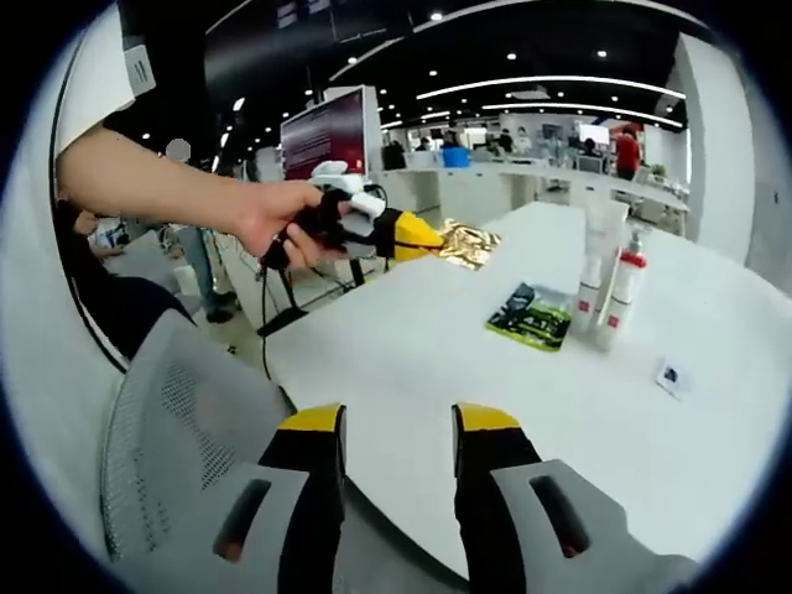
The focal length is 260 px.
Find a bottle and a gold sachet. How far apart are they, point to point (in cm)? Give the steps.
Bottle: pixel (623, 303), depth ≈ 22.0 cm
Gold sachet: pixel (468, 246), depth ≈ 24.1 cm
Difference in the image plane ≈ 20.2 cm
Depth difference = 24.1 - 22.0 = 2.1 cm
Straight-line distance = √(difference in the image plane² + depth difference²) = √(20.2² + 2.1²) = 20.3 cm
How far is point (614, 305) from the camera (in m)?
0.232
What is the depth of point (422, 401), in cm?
26.9
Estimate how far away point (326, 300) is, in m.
1.948
